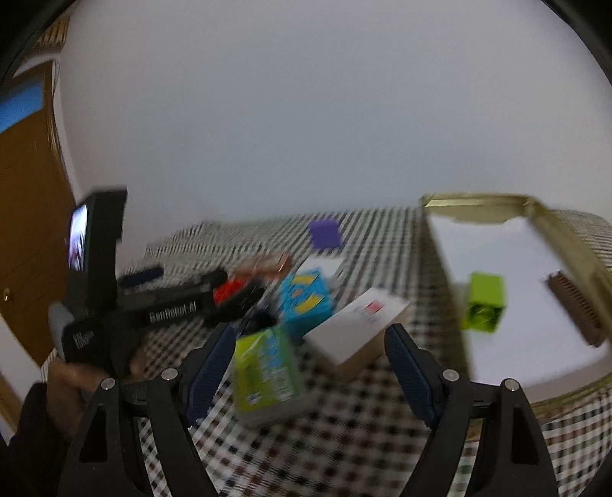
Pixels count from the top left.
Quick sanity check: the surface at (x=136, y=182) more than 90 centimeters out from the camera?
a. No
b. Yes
a.
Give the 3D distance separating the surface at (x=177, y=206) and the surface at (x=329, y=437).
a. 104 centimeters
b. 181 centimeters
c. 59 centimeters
c.
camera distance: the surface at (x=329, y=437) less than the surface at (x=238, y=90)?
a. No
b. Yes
b.
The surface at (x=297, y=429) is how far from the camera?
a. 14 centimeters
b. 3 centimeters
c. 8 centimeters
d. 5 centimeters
a.
